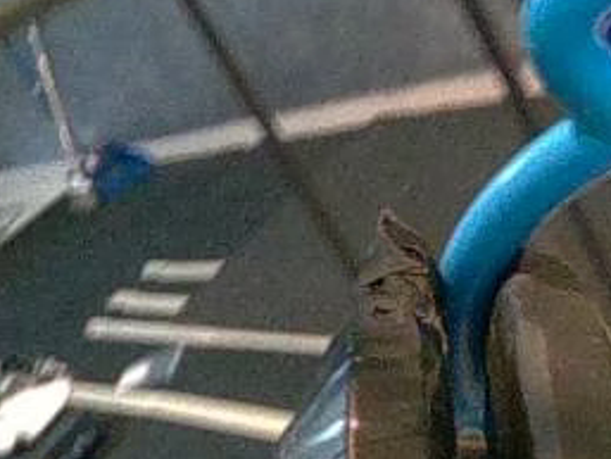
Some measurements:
Could you estimate how far the point at (557, 151) is from the camera? No need to be exact. Use a full sentence. Judging by eye, the point at (557, 151) is 8 centimetres from the camera.
How far does the point at (286, 445) lie from the point of view of this shot? No need to be exact. Use a full sentence. The distance between the camera and the point at (286, 445) comes out to 7 centimetres.
From the point at (557, 151), how far is the point at (286, 445)? No need to be exact. Use a full sentence. The real-world distance between the point at (557, 151) and the point at (286, 445) is approximately 3 centimetres.
From the camera, how far is the point at (550, 172)? No need to be exact. Use a full sentence. The depth of the point at (550, 172) is 8 centimetres.
In this picture, how far from the camera is the point at (376, 455)? No need to be exact. Use a full sentence. The point at (376, 455) is at a depth of 7 centimetres.
what is distance of the point at (574, 348) to the camera
No need to be exact. Use a full sentence. The distance between the lens and the point at (574, 348) is 7 centimetres.
